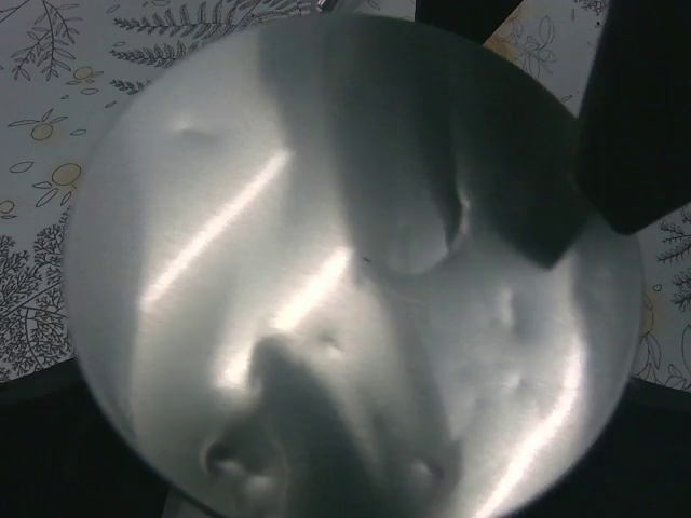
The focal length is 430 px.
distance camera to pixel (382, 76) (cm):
7
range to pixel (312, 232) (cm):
6
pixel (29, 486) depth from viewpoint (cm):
7
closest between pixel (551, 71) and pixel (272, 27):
pixel (272, 27)
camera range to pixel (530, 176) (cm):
7
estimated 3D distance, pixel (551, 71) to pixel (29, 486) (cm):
25
